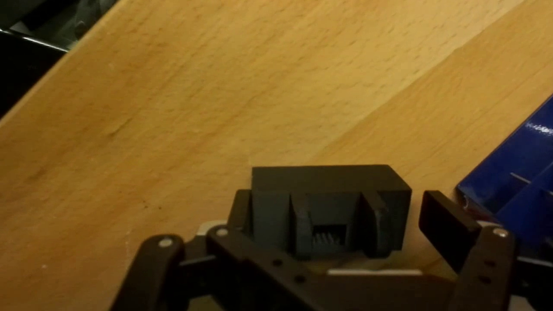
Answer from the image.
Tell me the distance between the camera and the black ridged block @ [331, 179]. 159mm
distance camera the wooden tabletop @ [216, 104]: 159mm
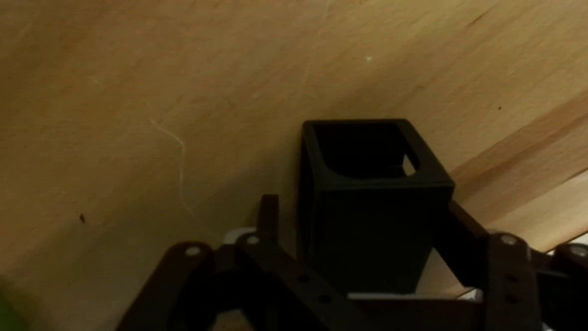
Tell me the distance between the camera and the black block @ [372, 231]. 131mm
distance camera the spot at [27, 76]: 123mm
